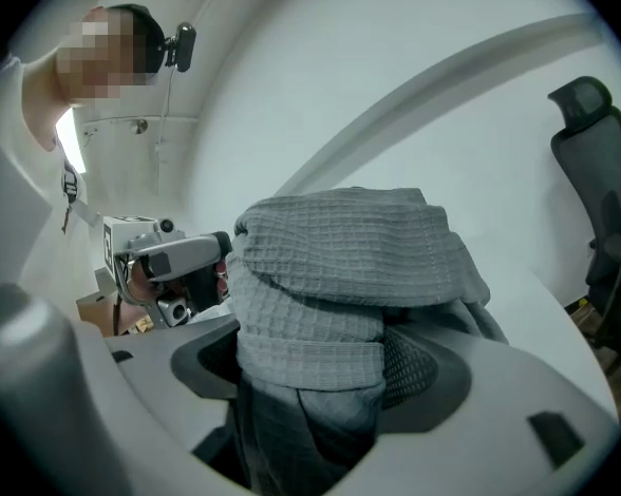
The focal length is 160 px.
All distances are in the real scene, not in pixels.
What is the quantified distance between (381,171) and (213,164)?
5.262 ft

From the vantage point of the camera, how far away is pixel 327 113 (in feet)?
2.034

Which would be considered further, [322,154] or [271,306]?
[322,154]

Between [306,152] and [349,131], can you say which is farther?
[306,152]

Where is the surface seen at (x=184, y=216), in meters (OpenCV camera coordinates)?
(-2.315, -0.545, 2.473)

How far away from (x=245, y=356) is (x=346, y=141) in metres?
0.927

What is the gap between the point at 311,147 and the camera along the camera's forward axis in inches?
28.96

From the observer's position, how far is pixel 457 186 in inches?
20.58

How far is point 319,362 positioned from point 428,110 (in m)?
0.944

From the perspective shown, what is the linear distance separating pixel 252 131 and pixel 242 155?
8.50 inches

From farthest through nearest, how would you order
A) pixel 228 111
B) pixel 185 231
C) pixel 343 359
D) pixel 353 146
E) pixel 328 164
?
pixel 185 231
pixel 228 111
pixel 328 164
pixel 353 146
pixel 343 359

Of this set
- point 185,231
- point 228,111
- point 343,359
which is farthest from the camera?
point 185,231

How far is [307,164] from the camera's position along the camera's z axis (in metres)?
0.805

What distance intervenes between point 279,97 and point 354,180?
0.697 m

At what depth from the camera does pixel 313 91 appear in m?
0.612

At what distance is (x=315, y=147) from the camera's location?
2.367ft

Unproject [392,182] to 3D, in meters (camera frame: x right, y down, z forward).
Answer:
(0.405, -0.325, 0.698)

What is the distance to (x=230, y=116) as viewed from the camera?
3.392 feet

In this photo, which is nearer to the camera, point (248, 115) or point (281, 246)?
point (281, 246)

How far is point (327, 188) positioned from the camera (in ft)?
3.030

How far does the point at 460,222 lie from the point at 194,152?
8.912ft

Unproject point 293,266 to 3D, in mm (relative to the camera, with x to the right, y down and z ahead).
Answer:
(-7, 7, 60)

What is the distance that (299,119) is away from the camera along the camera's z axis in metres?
0.717
